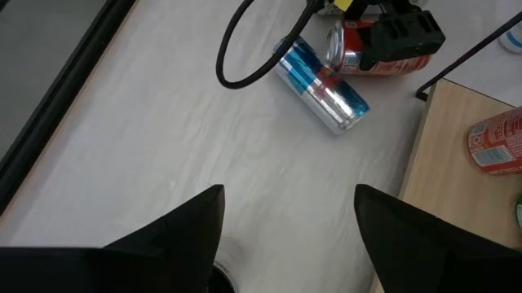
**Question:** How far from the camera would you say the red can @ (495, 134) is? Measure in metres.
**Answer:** 0.267

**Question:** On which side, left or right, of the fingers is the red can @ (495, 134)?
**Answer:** right

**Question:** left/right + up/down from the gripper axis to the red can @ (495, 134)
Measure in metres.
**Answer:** right: 0.227; down: 0.022

